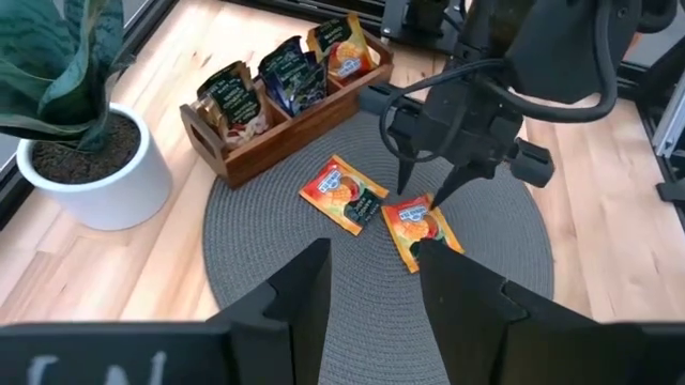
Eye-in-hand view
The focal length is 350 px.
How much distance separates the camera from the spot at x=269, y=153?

36.0 cm

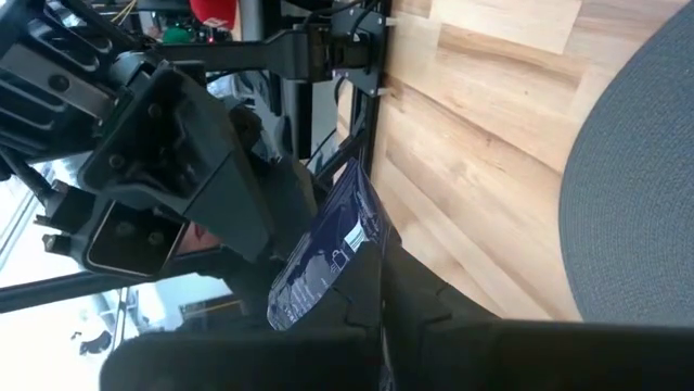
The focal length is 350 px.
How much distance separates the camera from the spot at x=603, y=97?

27.4 cm

